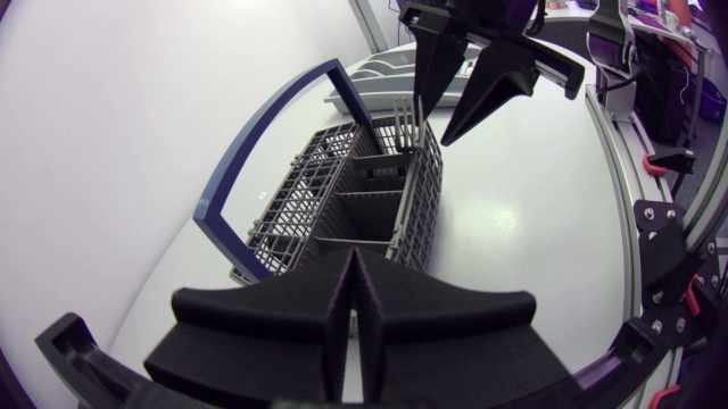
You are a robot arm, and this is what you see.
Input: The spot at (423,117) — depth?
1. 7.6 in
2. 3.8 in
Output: 1.
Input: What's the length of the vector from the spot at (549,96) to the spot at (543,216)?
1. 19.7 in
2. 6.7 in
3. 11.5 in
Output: 3.
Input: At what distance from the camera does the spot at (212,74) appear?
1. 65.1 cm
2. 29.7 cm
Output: 1.
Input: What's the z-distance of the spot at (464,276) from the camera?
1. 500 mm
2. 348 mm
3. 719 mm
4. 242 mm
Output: 4.
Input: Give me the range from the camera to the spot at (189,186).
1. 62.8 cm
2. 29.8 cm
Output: 1.
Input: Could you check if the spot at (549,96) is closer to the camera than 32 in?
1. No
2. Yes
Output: 2.
